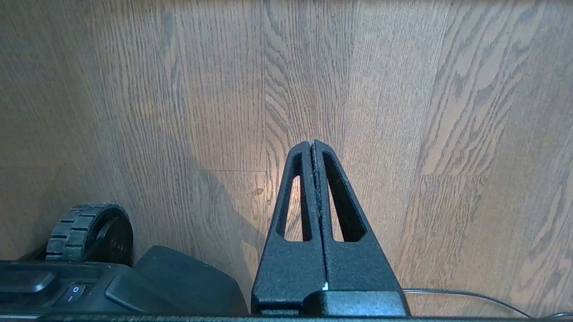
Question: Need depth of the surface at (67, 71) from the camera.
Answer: 433 mm

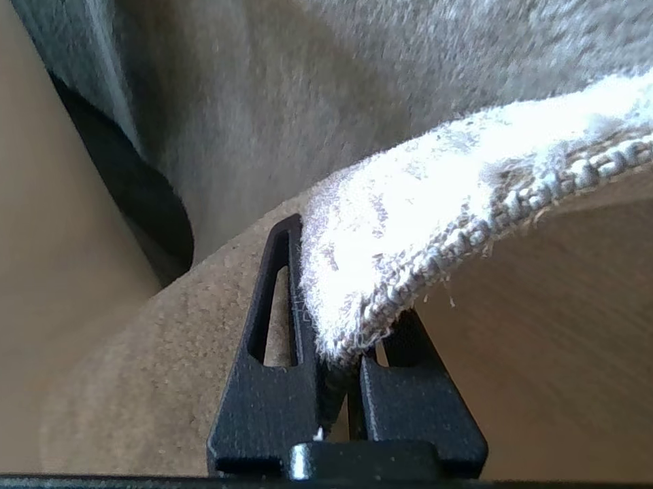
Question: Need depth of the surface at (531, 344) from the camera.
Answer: 303 mm

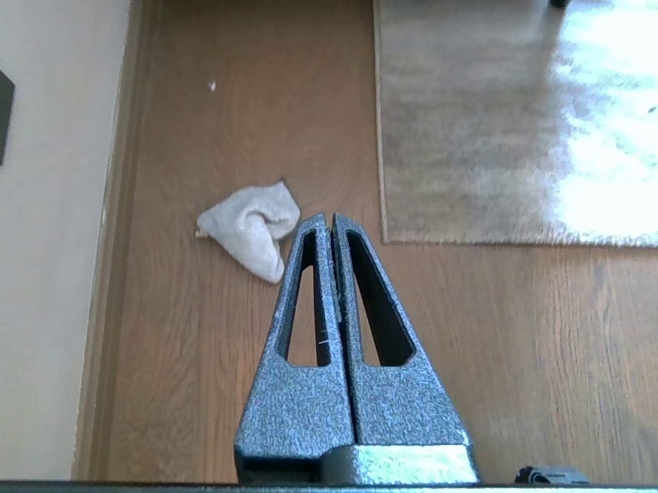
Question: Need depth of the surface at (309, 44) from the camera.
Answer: 793 mm

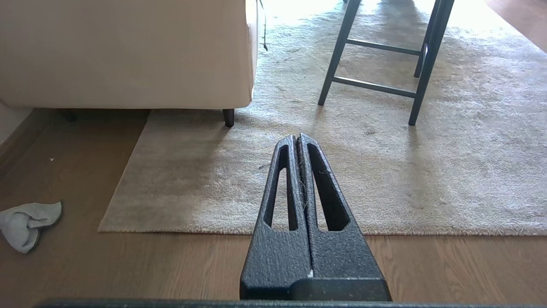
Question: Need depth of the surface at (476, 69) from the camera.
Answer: 1353 mm

